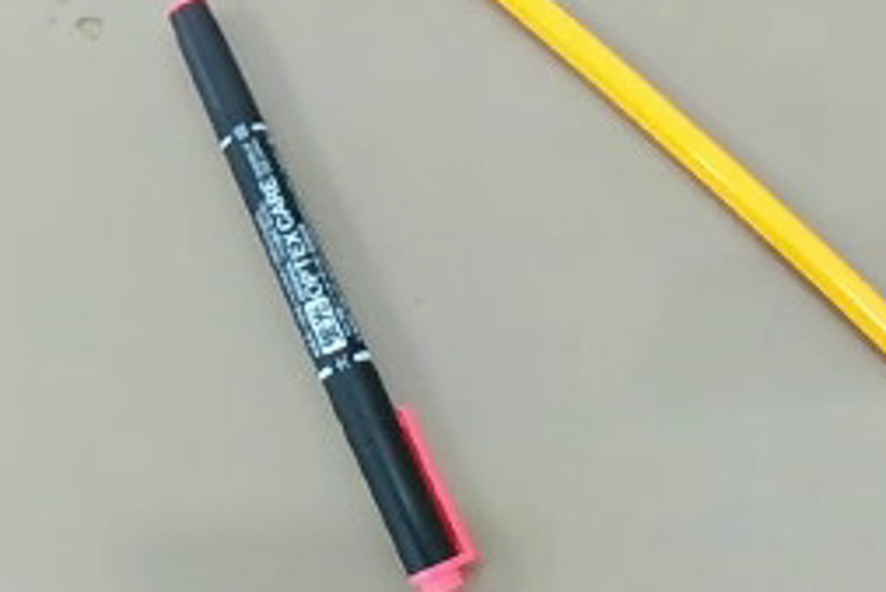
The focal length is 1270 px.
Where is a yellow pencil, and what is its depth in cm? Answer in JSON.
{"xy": [600, 71], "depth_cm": 24.8}
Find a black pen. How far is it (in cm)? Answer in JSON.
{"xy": [309, 299], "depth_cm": 24.8}
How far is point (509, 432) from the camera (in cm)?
24.8
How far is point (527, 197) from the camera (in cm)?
25.3
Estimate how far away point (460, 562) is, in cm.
24.0
